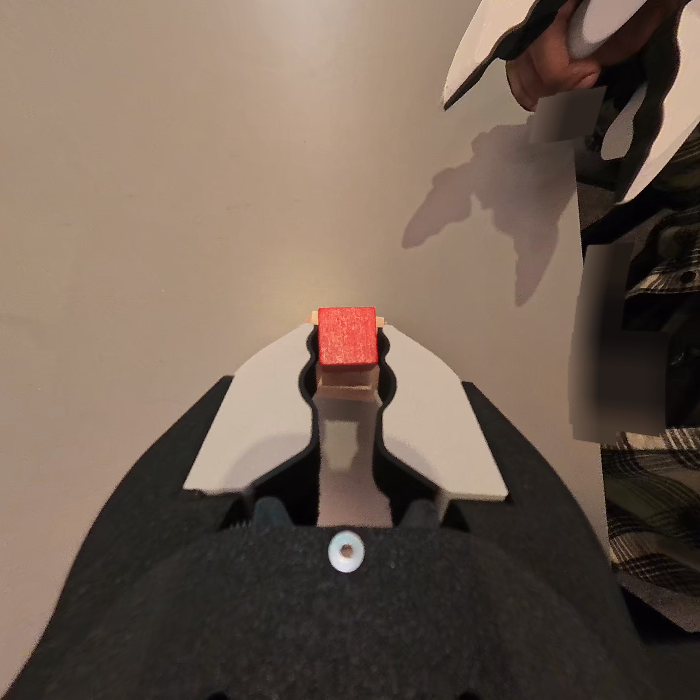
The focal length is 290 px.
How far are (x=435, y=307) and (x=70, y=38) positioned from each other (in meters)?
0.400

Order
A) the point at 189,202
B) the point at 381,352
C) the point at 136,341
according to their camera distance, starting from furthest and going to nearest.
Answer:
the point at 189,202, the point at 136,341, the point at 381,352

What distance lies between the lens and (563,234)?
28.1 centimetres

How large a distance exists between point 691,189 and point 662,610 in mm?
491

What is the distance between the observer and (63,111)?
9.77 inches

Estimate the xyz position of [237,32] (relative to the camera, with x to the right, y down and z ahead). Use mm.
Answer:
(-106, -300, 278)

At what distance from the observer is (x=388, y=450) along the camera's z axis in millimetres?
71

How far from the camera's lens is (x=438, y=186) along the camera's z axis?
0.904 ft

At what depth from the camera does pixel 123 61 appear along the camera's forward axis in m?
0.261

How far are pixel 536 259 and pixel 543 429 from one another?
155mm

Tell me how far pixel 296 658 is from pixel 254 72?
388 mm

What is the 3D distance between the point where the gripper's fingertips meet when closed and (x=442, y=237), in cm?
17.7

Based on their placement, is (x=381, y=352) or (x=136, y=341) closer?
(x=381, y=352)

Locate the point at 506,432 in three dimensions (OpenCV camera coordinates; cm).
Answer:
(4.1, 2.2, 7.7)

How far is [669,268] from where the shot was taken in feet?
1.064

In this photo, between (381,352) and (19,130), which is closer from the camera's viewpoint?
(381,352)

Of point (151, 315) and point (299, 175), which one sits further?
point (299, 175)

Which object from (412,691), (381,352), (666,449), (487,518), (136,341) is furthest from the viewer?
(666,449)

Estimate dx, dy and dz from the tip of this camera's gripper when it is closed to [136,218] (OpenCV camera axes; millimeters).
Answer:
(-175, -98, 97)

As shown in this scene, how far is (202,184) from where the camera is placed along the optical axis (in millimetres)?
252

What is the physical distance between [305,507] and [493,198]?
12.54 inches

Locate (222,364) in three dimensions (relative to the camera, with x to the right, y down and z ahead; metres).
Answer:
(-0.100, 0.011, 0.230)

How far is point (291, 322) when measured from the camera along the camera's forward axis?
9.51 inches

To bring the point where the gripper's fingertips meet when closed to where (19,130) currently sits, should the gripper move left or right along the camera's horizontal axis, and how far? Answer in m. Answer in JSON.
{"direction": "left", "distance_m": 0.271}

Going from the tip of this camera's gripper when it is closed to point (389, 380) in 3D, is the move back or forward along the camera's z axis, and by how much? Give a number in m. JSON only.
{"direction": "back", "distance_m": 0.046}

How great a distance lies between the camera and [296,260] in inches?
9.85

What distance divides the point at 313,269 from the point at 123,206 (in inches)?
6.43
